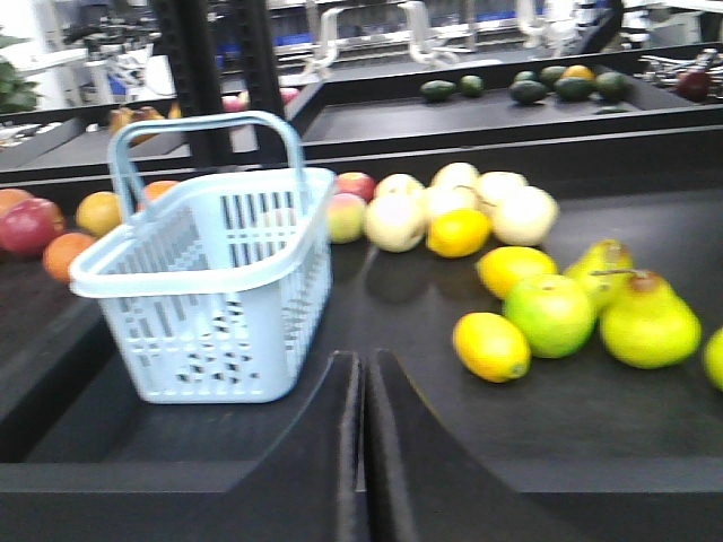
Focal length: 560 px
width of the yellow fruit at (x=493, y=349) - 0.078 m
